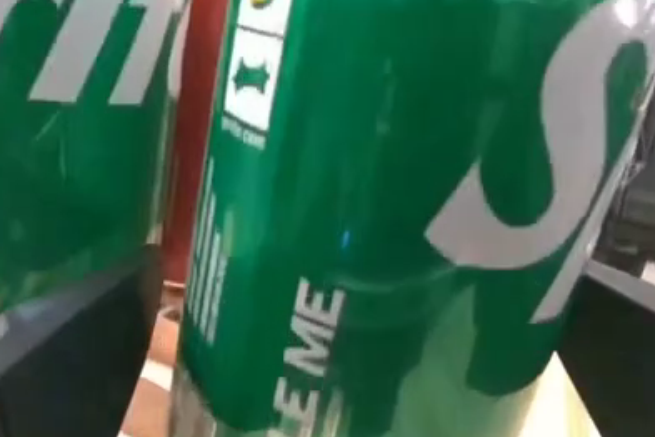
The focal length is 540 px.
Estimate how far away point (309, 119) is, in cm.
6.7
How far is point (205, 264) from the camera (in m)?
0.084
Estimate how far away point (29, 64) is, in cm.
9.5
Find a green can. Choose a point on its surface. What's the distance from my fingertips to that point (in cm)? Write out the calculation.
Where the fingertips would meet: at (351, 269), depth ≈ 11.0 cm
Green can: at (412, 155), depth ≈ 6.5 cm
Ahead = object depth - fingertip depth = 6.5 - 11.0 = -4.5 cm
Right of the fingertips ≈ 0.3 cm
Down from the fingertips ≈ -2.1 cm
Straight-line distance = √(ahead² + right² + down²) = √((-4.5)² + 0.3² + (-2.1)²) = 5.0 cm
